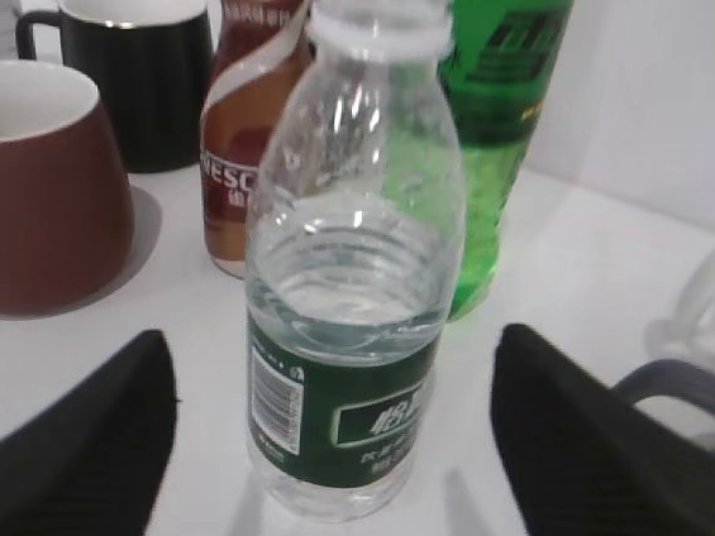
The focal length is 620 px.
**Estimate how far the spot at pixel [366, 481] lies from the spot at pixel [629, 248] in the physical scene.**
About 9 inches.

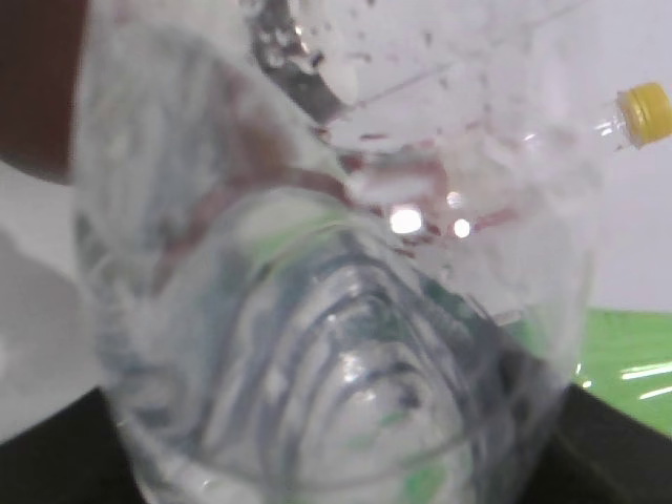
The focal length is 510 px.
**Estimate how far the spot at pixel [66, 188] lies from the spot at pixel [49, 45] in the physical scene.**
About 3 inches.

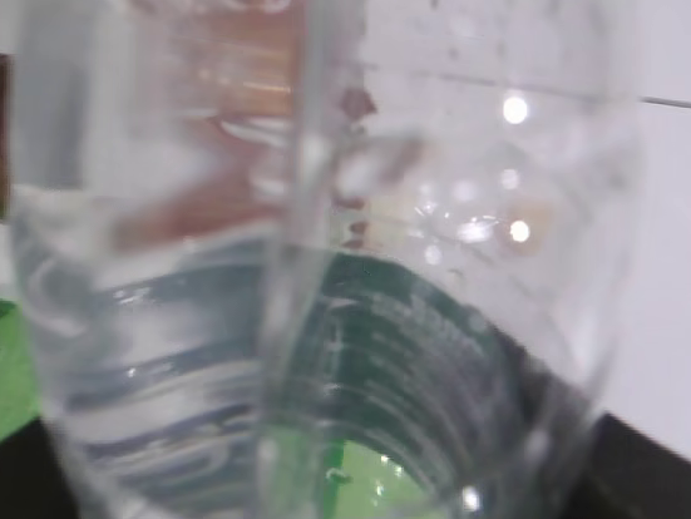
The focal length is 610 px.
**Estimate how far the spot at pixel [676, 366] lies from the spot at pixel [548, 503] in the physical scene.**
About 14 inches.

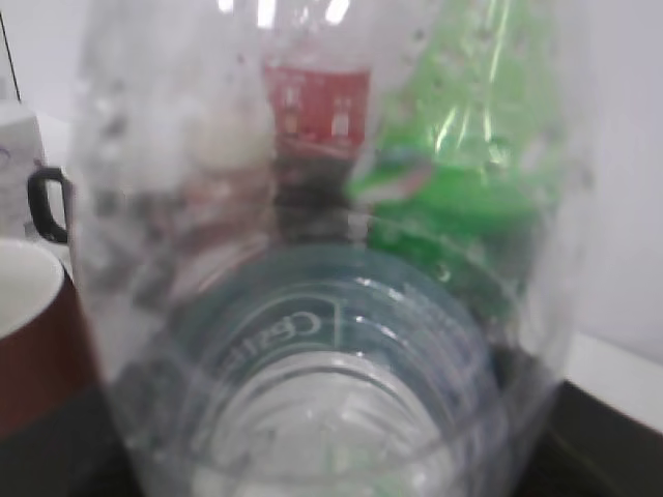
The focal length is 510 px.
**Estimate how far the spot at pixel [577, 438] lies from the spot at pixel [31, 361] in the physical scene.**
About 7 inches.

